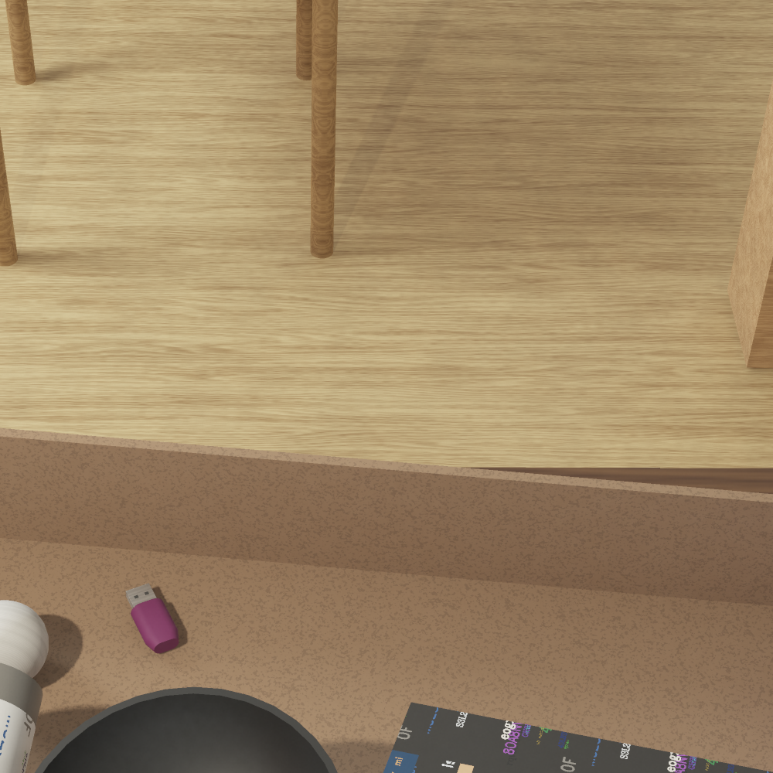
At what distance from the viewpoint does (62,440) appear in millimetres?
844

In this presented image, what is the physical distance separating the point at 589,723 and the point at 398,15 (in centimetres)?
191.1

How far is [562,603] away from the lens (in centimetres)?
87.7

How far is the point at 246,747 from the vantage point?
0.717 m

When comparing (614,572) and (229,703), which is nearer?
(229,703)

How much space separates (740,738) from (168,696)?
27.2cm

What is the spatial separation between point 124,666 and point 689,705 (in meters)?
0.261

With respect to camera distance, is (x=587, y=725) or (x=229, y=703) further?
(x=587, y=725)

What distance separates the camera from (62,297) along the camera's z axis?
2.140 meters

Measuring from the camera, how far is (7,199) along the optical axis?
2.118 meters

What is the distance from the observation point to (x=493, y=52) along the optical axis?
8.360ft

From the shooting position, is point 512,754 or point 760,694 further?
point 760,694

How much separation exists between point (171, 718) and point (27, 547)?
20.2 cm

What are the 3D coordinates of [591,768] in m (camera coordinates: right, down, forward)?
(0.081, 0.151, 0.717)

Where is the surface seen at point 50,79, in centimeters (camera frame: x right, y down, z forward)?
(-45.5, -41.6, 246.4)

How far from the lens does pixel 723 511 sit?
838 mm

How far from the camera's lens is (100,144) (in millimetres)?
2361

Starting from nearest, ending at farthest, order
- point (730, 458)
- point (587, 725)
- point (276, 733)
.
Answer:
1. point (276, 733)
2. point (587, 725)
3. point (730, 458)

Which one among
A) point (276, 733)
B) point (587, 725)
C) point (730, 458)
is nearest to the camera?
point (276, 733)

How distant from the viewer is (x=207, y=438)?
6.498ft

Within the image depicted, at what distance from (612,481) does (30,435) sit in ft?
0.888

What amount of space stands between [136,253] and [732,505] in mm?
1461

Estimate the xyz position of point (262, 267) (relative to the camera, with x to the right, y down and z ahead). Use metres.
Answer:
(-0.150, -0.144, 2.194)
